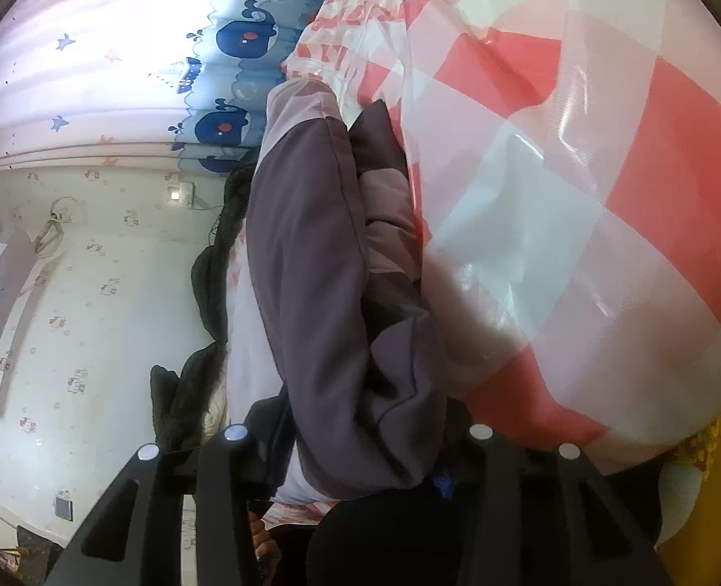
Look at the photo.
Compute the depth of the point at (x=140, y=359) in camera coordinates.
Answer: 39.3 inches from the camera.
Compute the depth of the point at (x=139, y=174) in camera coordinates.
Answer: 45.4 inches from the camera.
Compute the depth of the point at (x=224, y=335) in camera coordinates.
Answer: 43.2 inches from the camera.
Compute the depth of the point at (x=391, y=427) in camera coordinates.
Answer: 3.1 inches from the camera.
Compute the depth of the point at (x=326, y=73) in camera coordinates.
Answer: 24.8 inches from the camera.
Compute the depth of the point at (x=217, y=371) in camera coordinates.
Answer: 30.8 inches from the camera.
